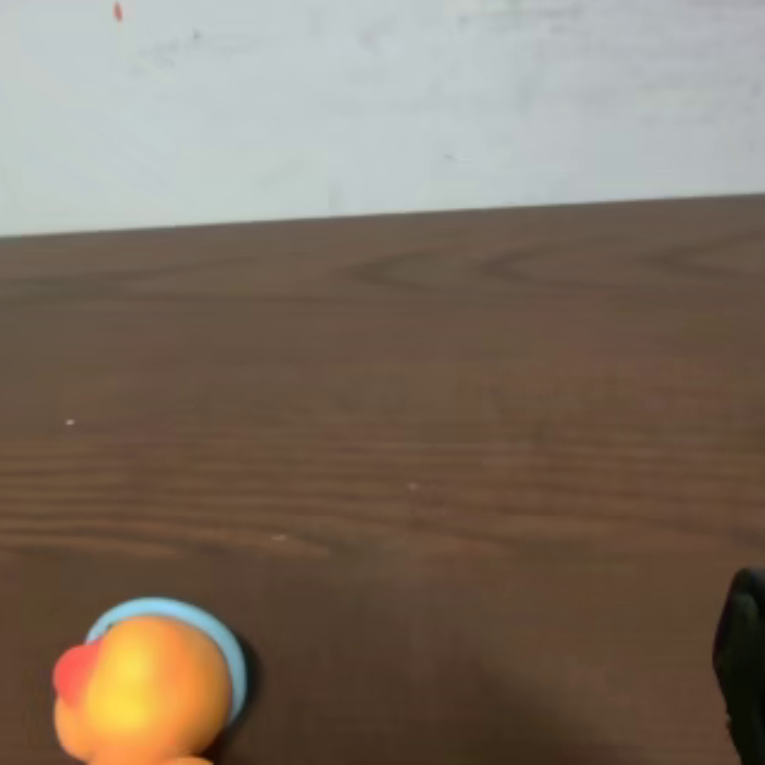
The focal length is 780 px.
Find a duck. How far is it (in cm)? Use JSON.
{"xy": [149, 682], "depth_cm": 22.5}
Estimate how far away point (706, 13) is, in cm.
51.4
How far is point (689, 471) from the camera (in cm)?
34.7
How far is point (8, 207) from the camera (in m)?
0.620
